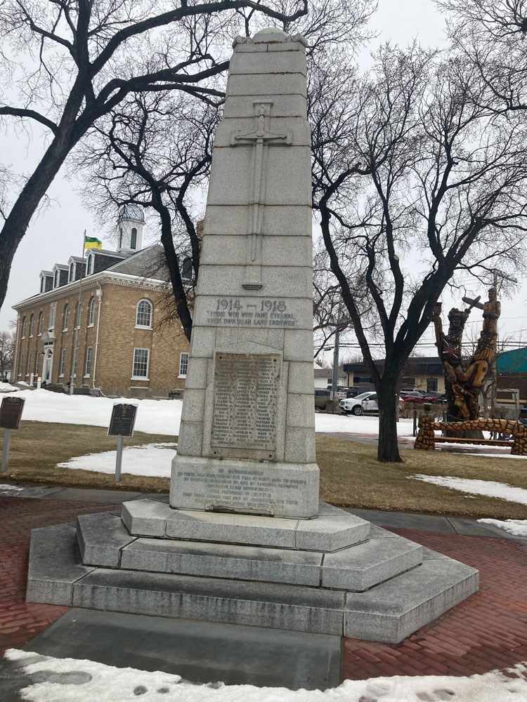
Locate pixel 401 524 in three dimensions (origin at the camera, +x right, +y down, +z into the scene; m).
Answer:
(1.97, 2.48, 7.85)

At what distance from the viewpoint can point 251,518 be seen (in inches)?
204

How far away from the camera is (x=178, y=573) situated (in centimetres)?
457

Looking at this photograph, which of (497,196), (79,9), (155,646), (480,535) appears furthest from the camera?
(497,196)

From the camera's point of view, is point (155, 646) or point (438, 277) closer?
point (155, 646)

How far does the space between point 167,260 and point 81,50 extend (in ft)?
16.7

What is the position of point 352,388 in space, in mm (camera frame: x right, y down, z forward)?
(10684, 4518, 66000)

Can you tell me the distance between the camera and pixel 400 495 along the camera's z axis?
10047 millimetres

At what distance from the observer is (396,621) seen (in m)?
3.91

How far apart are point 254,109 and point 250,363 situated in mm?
2929

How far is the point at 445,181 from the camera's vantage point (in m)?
13.8

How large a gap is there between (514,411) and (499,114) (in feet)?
90.8

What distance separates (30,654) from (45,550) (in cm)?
171

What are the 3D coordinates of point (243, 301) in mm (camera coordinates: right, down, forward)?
(-212, -524, 5809)

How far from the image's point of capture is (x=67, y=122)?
1063cm

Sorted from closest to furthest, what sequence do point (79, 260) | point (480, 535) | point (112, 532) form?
point (112, 532), point (480, 535), point (79, 260)

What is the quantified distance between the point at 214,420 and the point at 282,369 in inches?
33.6

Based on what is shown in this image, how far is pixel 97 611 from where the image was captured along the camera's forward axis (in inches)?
166

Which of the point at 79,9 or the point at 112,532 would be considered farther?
the point at 79,9

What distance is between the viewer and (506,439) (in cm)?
2439

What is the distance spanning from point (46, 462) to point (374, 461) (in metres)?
8.29

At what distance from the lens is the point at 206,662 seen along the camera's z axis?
11.4 feet
